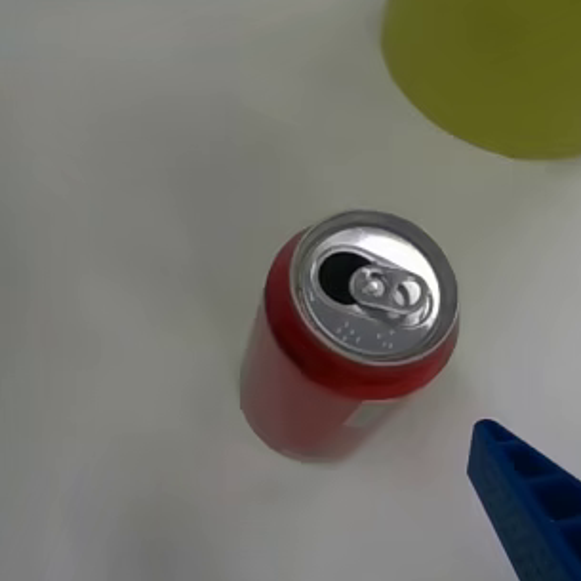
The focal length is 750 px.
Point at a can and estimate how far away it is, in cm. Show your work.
Pixel: (338, 326)
Edge pixels: (277, 259), (400, 400)
Size in the image = √((400 - 277)² + (400 - 259)²) = 187 px
Physical size ≈ 5.8 cm
Depth = focal length × physical size / size in the image = 750 × 5.8 / 187 = 23.3 cm
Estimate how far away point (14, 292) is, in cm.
35.7
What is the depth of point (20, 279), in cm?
36.0
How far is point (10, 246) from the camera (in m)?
0.368
